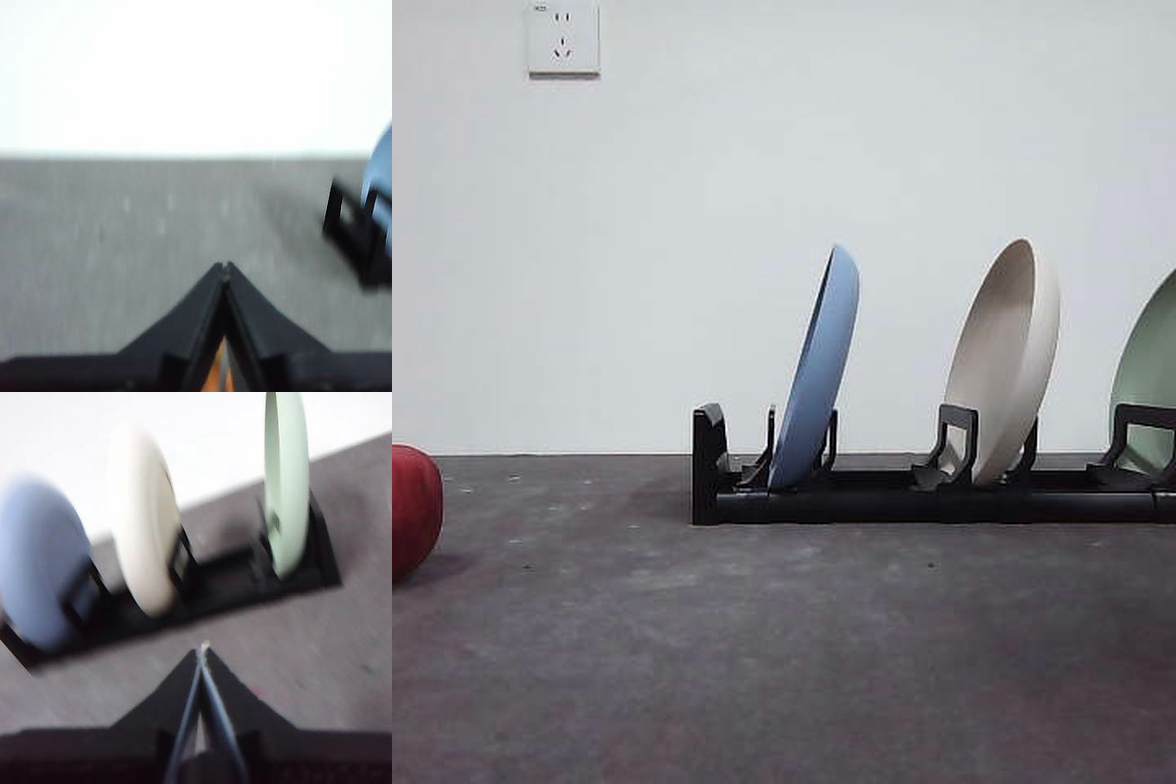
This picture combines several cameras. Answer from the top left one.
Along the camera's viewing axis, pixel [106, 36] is 26.9 in out.
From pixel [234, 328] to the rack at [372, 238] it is 14.5 in.
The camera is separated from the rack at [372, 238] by 16.5 in.
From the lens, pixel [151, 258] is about 18.8 in away.
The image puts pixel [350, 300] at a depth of 16.6 in.
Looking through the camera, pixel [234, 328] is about 3.8 in away.
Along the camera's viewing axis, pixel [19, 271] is 17.7 in out.
